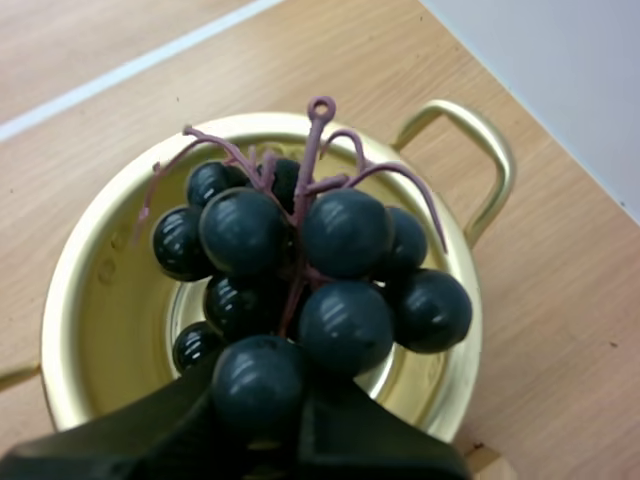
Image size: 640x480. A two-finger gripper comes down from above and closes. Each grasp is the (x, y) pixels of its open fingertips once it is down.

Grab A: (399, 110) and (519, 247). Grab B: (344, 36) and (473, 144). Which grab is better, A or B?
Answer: A

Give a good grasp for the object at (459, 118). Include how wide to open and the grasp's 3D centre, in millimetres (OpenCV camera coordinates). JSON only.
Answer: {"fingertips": [[408, 107], [505, 261]], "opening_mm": 83, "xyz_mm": [57, -28, 168]}

